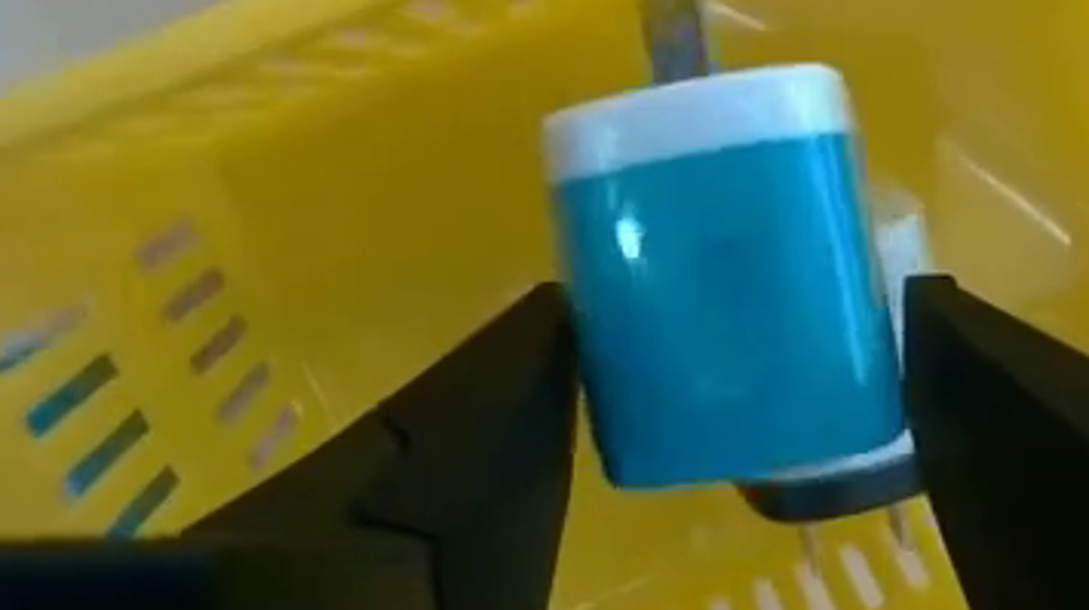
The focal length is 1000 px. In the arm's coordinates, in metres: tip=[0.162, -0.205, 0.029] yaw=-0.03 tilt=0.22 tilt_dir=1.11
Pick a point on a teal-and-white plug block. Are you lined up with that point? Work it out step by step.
Teal-and-white plug block: pixel (728, 271)
Where the gripper would land: (764, 332)
Error right in the image: about -0.006 m
Error up in the image: about 0.011 m
Image right, in the arm's axes = (cos(yaw), sin(yaw)) = (cos(-0.03), sin(-0.03)) = (1.000, -0.030)
Image up, in the arm's axes = (-sin(yaw), cos(yaw)) = (0.030, 1.000)
Move = error right * image right + error up * image up = -0.006 * (1.000, -0.030) + 0.011 * (0.030, 1.000) = (-0.006, 0.011) m
New position = tip + move = (0.162, -0.205) + (-0.006, 0.011) = (0.156, -0.194) m
Distance to move = sqrt((-0.006)^2 + 0.011^2) = 0.013 m
Lined up (within 0.02 m)? 0.013 < 0.02, so yes
